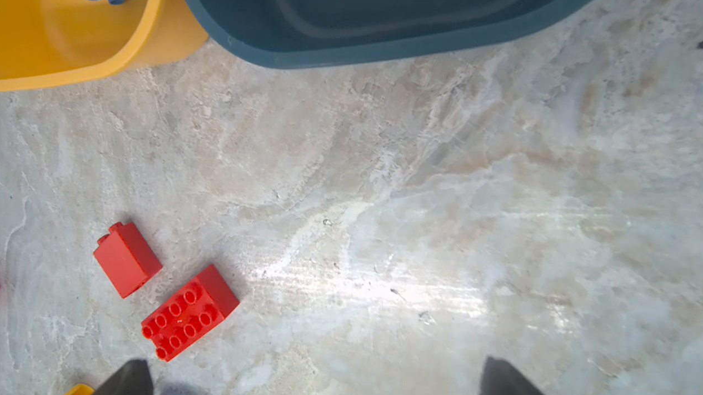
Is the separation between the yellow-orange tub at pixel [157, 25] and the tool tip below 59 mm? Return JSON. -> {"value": false}
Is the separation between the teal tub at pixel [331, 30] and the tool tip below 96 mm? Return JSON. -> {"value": false}
